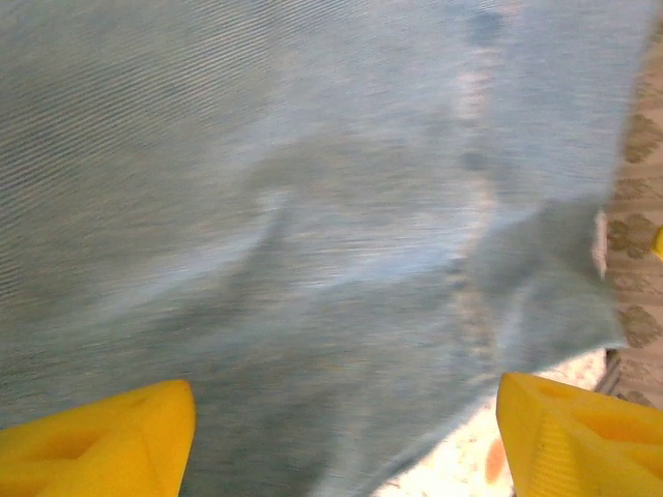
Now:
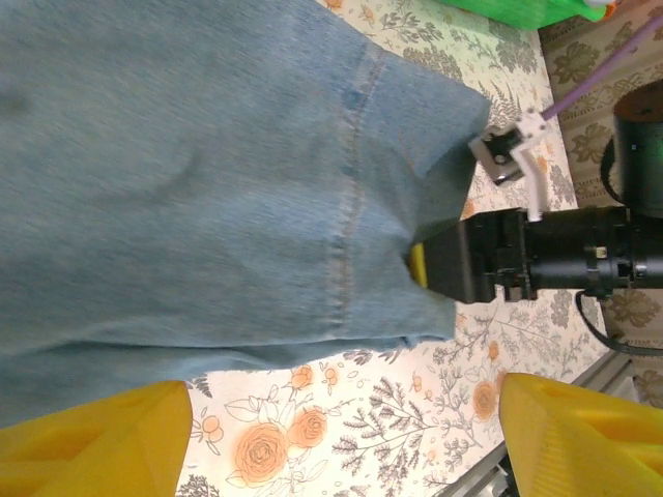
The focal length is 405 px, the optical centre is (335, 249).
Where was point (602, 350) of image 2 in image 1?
[599, 374]
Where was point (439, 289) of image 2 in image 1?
hidden
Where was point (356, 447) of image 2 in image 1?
out of view
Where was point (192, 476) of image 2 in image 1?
out of view
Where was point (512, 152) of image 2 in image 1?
moved
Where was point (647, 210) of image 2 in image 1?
moved
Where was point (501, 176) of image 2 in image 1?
moved
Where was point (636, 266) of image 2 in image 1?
moved
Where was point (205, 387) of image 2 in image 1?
out of view
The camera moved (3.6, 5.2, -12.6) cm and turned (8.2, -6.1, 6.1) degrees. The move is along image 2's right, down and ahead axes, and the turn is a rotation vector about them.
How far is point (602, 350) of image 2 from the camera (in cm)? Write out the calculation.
Same point in image 1: (599, 374)
Lens distortion: small
Without the rotation = (599, 374) rotated by (-8.2, 6.1, -6.1) degrees = (700, 419)
Parallax in x = 700 − 602 = 98 px
Pixels from centre = 700 − 335 = 365 px
Depth = (focal length × move right − pixels from centre × move ahead) / parallax = (405 × 3.6 − 365 × (-12.6)) / 98 = (1458 − (-4599)) / 98 = 6057 / 98 = 61.8 cm
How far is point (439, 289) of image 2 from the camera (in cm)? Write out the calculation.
Same point in image 1: hidden, so can't triangulate
Depth ≈ 29.8 cm
